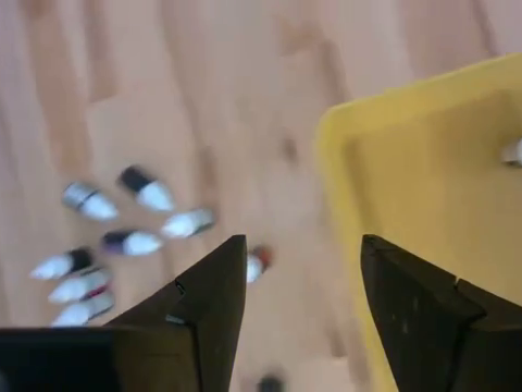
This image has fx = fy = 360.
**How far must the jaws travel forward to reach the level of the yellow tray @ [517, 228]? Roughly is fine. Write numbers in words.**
Ten centimetres.

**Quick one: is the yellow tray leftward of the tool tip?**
No.

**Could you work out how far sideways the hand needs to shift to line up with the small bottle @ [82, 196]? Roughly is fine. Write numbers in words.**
Left: seventeen centimetres.

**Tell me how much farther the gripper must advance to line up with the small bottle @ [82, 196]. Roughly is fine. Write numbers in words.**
Seventeen centimetres.

